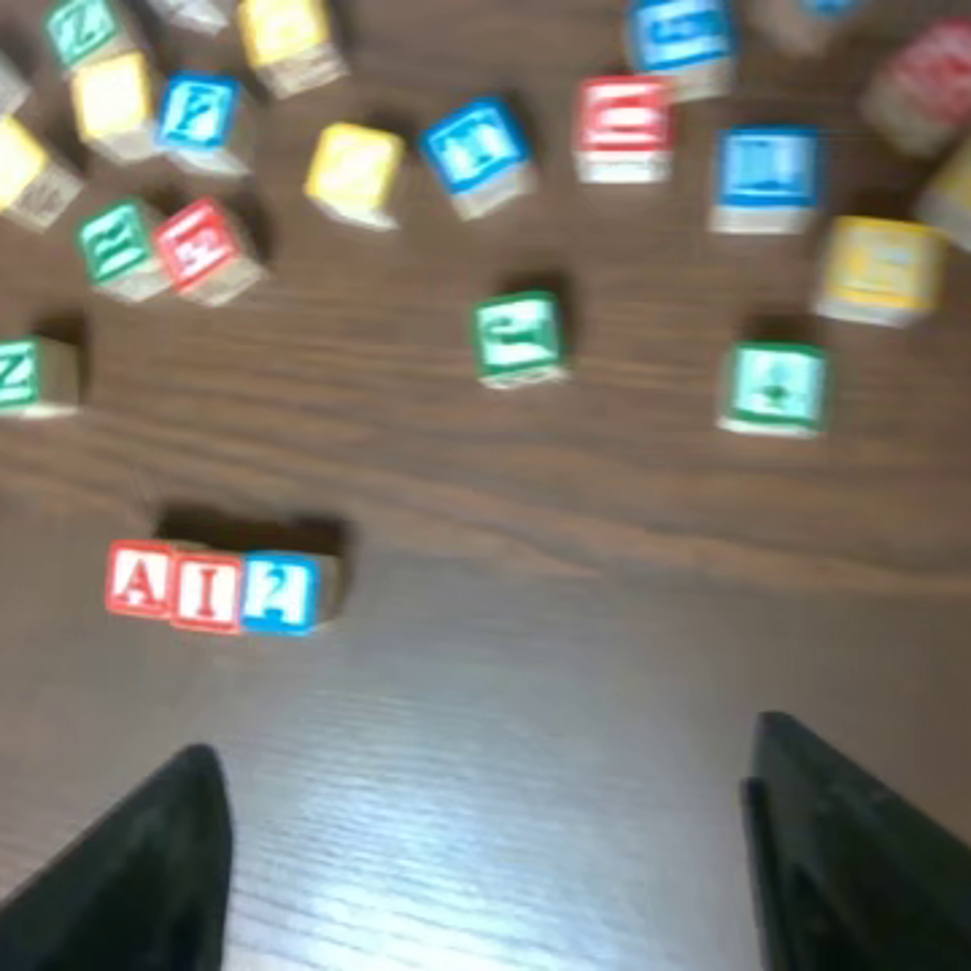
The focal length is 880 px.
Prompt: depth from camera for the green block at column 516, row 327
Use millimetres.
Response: 335 mm or so.

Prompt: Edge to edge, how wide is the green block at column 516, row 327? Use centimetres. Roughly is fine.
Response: roughly 3 cm

